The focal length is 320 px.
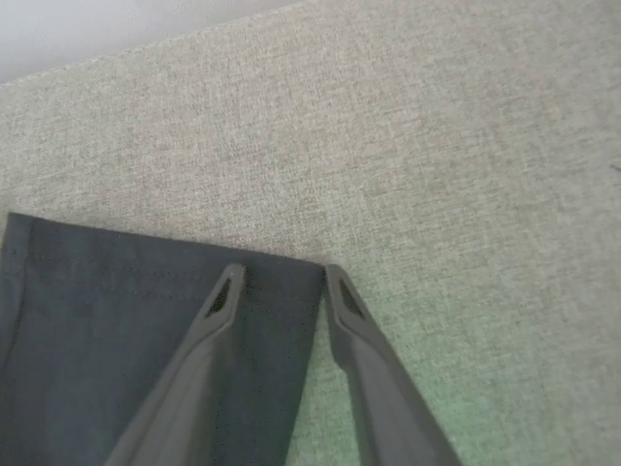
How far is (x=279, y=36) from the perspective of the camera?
0.142 m

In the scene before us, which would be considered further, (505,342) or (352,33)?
(352,33)

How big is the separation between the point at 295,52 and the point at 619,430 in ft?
0.592

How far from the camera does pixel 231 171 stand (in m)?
0.125

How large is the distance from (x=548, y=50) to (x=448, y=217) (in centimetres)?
8.8

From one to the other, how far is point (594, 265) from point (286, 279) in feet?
0.349

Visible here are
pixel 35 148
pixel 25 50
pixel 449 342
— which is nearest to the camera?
pixel 449 342

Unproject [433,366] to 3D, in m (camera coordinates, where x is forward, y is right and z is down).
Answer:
(0.105, 0.039, 0.043)

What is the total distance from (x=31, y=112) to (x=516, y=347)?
0.703ft

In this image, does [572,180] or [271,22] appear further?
[271,22]

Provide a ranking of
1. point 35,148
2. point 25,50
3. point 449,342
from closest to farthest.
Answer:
point 449,342, point 35,148, point 25,50

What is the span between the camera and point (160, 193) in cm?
12.2

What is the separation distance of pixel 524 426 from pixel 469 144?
0.098 m

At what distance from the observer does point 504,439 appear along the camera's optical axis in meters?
0.102

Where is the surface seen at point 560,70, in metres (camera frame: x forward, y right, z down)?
(0.134, 0.101, -0.066)

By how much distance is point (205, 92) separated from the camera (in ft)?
0.435

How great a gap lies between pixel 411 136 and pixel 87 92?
13.9cm

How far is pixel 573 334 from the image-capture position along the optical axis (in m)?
0.111

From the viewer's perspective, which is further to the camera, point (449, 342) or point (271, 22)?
point (271, 22)

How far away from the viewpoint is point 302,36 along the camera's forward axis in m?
0.141

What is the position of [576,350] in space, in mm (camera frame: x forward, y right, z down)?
(110, 87, 39)

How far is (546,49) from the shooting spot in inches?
5.39

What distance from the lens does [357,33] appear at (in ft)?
0.463
